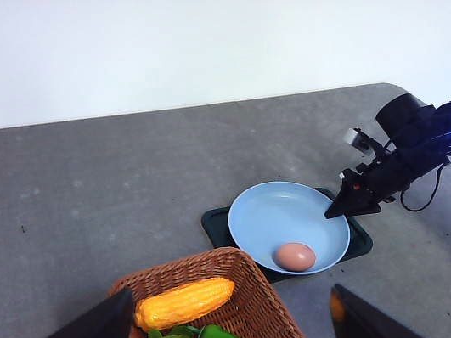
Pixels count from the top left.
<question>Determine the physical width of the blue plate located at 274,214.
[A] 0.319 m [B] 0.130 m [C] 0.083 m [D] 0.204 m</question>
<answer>D</answer>
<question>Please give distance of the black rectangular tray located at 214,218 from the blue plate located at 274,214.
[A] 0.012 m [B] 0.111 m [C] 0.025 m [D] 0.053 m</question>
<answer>B</answer>
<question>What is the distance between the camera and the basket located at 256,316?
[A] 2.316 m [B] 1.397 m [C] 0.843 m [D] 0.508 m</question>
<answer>D</answer>
